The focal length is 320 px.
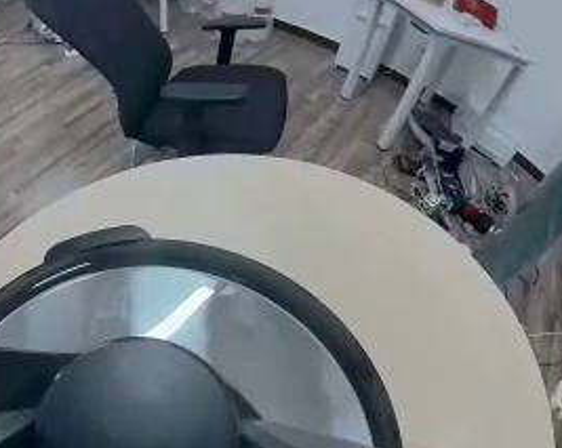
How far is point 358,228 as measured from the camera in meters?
0.552

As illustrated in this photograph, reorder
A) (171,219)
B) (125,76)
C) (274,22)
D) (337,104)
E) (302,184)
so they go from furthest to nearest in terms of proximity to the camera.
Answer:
1. (274,22)
2. (337,104)
3. (125,76)
4. (302,184)
5. (171,219)

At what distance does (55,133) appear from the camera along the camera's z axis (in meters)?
1.489

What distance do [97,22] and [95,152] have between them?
796 mm

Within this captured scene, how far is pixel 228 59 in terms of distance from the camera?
4.467 ft

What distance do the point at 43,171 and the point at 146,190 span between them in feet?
4.238

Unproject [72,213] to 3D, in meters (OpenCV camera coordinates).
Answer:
(-0.311, -0.025, 0.415)

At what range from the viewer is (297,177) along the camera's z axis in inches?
23.21

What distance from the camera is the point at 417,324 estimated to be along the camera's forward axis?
18.62 inches

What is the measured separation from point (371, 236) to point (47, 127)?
1.852 meters

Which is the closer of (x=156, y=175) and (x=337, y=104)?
(x=156, y=175)

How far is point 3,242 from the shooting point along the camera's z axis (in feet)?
1.122

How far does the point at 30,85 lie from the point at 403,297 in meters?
2.520

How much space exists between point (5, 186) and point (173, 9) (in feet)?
8.440

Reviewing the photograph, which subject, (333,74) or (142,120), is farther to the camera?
(333,74)

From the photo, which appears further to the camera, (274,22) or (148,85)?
(274,22)

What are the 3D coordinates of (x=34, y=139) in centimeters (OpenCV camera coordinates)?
(-133.2, -54.6, 142.4)

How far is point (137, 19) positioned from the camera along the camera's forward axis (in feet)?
3.385

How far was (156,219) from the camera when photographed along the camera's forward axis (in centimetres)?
45.3

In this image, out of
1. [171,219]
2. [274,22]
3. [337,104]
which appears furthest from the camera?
[274,22]

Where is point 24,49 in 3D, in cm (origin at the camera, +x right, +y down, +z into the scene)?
(-203.5, -167.6, 202.3)

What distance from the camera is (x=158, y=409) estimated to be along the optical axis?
0.247ft

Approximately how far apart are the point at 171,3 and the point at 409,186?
288.4 cm
